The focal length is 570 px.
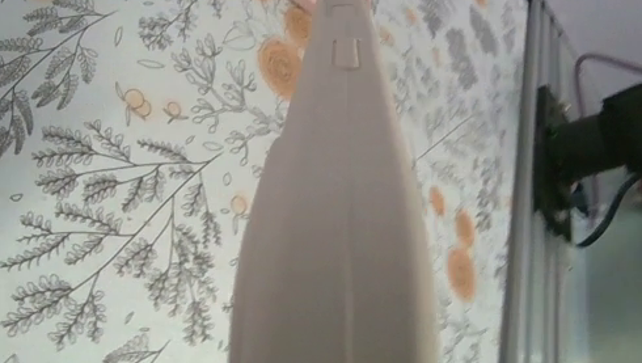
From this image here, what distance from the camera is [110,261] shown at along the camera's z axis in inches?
8.69

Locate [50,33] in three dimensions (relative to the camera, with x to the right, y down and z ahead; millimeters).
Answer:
(-109, -60, 225)

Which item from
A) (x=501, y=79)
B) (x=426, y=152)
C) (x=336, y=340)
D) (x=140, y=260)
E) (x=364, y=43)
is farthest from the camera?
(x=501, y=79)

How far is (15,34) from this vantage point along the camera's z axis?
21.5 cm

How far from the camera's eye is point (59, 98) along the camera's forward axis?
0.727ft

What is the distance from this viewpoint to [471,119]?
512 mm

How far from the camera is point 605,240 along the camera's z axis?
2.308 feet

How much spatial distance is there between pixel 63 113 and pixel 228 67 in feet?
0.322

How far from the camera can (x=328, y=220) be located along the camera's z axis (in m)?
0.063

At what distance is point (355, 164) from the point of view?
66 millimetres

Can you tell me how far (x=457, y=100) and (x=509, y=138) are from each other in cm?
9.8

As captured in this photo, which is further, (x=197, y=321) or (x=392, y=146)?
(x=197, y=321)

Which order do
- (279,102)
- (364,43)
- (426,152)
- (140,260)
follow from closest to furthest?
(364,43) < (140,260) < (279,102) < (426,152)

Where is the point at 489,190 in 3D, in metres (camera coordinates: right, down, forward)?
(0.147, 0.007, 0.498)

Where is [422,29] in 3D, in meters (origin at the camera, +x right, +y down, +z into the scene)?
(0.089, -0.134, 0.490)

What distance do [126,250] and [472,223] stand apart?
30.4cm

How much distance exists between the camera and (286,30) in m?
0.344

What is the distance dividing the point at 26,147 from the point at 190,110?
0.264ft

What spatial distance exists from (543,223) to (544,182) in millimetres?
45

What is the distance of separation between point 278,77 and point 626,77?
75.8cm

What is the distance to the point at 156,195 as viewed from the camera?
0.800ft

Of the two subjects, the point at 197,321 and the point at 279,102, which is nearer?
the point at 197,321
